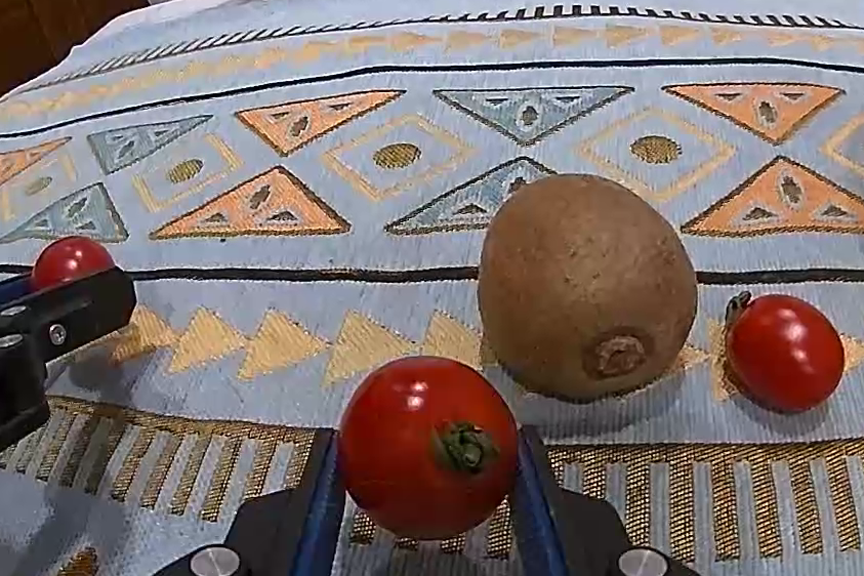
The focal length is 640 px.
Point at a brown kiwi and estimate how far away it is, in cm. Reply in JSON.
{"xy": [585, 279], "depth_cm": 13.4}
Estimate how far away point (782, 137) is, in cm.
21.6
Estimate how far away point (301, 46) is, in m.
0.332
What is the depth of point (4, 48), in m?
1.177
